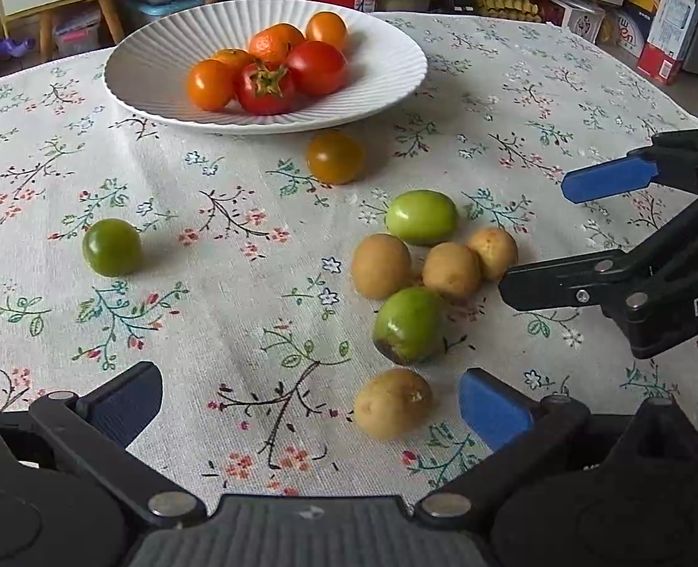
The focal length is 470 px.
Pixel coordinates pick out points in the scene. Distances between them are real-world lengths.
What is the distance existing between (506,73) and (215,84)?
27.0 centimetres

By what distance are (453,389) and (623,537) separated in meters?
0.121

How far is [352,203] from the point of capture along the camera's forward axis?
9.02 inches

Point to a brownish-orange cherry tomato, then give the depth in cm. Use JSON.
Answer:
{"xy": [336, 157], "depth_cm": 22.3}

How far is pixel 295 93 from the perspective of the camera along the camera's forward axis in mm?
248

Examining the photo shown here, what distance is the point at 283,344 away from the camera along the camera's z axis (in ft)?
0.572

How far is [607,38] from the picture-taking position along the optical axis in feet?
5.031

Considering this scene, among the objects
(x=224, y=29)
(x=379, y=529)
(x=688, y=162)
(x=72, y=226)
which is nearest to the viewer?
(x=379, y=529)

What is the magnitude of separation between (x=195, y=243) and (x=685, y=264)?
19.0cm

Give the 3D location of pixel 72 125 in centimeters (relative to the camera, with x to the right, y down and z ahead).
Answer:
(-17.9, -10.2, 25.2)

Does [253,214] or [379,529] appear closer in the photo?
[379,529]

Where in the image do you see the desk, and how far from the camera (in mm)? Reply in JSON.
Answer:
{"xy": [12, 185], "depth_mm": 212}

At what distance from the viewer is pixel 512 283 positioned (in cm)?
16.5

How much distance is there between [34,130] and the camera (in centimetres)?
24.7

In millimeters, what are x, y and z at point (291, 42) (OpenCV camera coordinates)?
(-34, -152, 265)

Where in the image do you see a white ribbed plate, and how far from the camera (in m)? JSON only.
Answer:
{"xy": [390, 69], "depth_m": 0.266}

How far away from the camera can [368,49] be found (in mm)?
289

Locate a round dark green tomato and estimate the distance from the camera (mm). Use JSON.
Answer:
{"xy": [111, 246], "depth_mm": 172}

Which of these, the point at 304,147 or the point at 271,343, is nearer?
the point at 271,343

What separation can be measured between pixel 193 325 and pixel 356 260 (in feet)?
0.226

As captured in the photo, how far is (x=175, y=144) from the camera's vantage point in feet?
0.792
